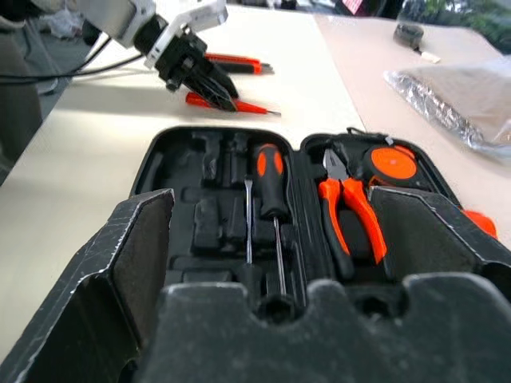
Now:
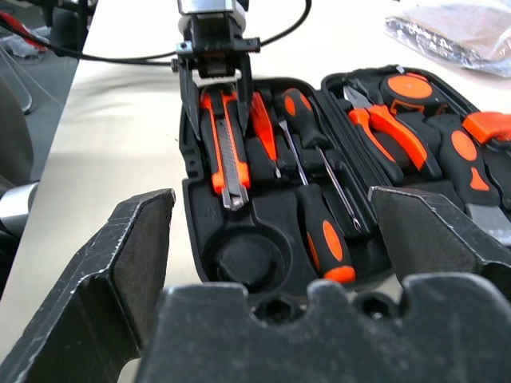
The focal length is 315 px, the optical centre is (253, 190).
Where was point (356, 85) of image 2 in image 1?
[339, 150]
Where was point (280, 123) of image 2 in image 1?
[246, 181]
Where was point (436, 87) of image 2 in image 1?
[423, 167]
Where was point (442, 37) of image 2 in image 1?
[450, 107]
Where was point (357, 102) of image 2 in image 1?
[334, 171]
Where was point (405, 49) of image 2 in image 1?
[411, 111]
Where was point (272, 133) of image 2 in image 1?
[233, 193]
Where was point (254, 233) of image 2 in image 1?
hidden
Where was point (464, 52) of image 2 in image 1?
[468, 128]
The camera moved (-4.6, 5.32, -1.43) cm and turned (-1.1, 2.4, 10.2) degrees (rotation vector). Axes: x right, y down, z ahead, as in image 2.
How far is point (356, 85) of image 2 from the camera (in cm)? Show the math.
Same point in image 1: (339, 150)
Lens distortion: small
Without the rotation = (339, 150) rotated by (1.1, -2.4, -10.2) degrees = (316, 131)
Parallax in y = 131 - 85 = 46 px
Pixels from centre = 131 - 190 = -59 px
Depth = (focal length * move down - pixels from centre * move ahead) / parallax = (315 * 5.32 - (-59) * (-1.43)) / 46 = (1675.8 - 84.37) / 46 = 1591.43 / 46 = 34.6 cm
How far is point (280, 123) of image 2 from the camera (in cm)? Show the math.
Same point in image 1: (246, 181)
Lens distortion: small
Without the rotation = (246, 181) rotated by (1.1, -2.4, -10.2) degrees = (231, 178)
Parallax in y = 178 - 123 = 55 px
Pixels from centre = 178 - 190 = -12 px
Depth = (focal length * move down - pixels from centre * move ahead) / parallax = (315 * 5.32 - (-12) * (-1.43)) / 55 = (1675.8 - 17.16) / 55 = 1658.64 / 55 = 30.2 cm
